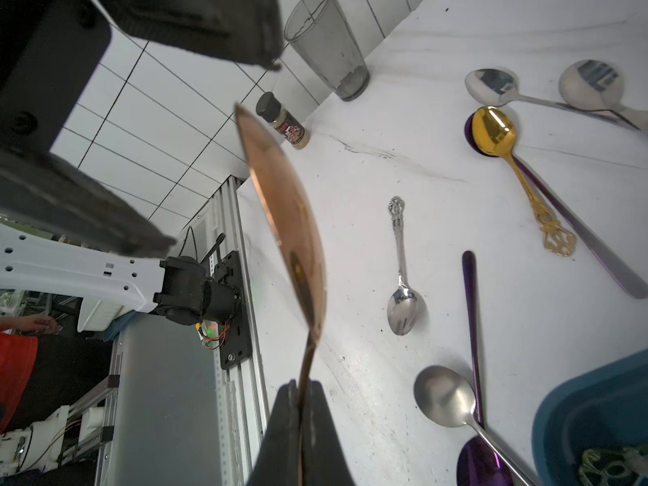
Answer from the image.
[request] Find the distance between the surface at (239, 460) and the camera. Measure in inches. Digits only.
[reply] 15.1
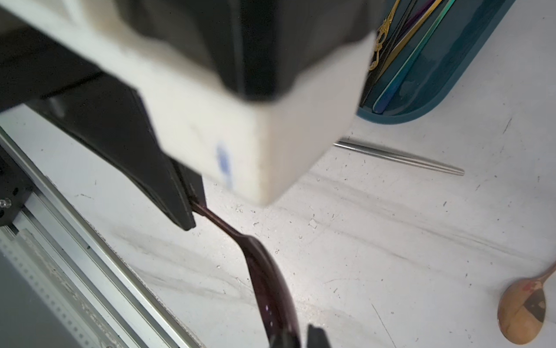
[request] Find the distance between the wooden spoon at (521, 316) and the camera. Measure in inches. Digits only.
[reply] 9.1
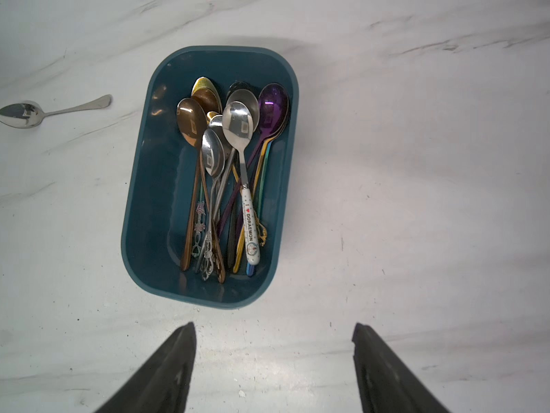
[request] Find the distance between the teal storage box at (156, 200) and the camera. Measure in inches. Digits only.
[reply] 10.6
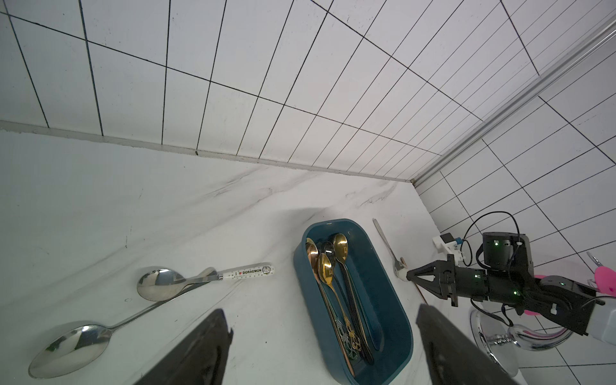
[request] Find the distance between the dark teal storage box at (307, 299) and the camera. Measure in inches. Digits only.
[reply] 14.3
